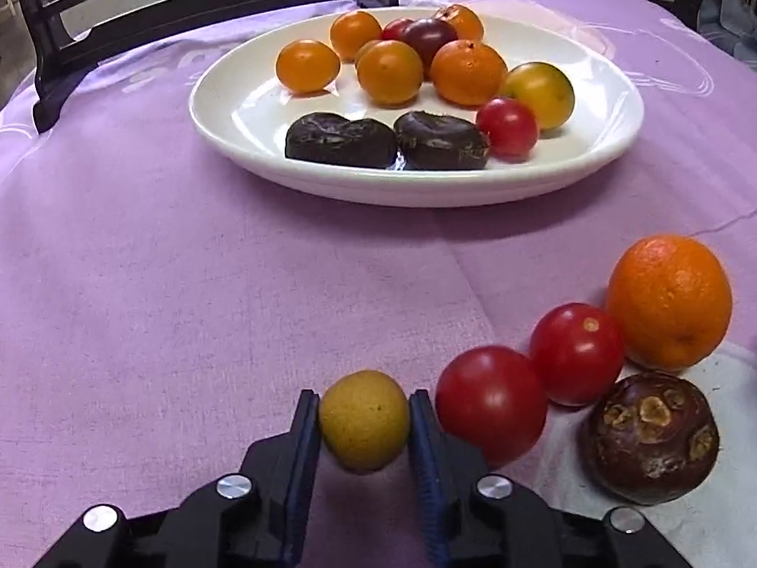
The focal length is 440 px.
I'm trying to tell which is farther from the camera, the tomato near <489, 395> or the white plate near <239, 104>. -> The white plate.
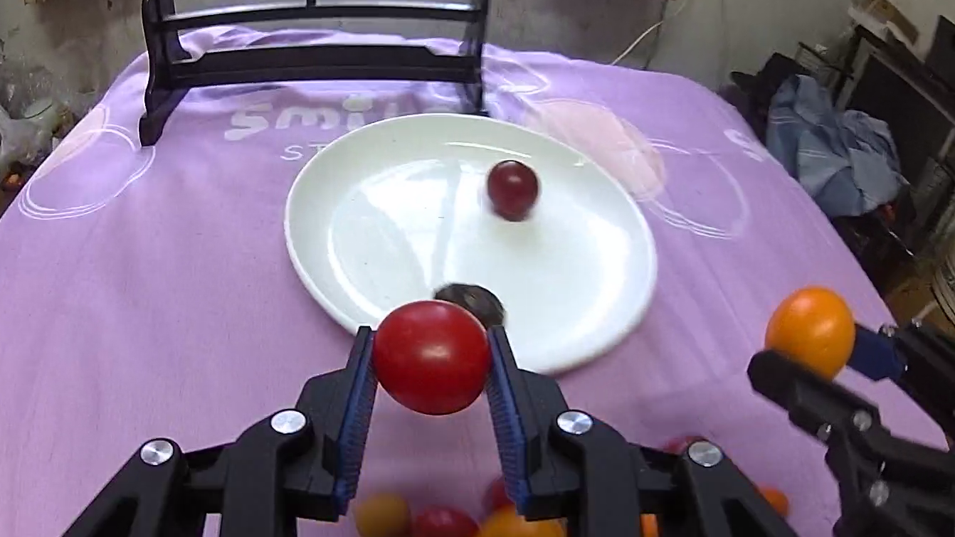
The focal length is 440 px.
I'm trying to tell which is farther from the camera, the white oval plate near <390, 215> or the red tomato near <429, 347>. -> The white oval plate.
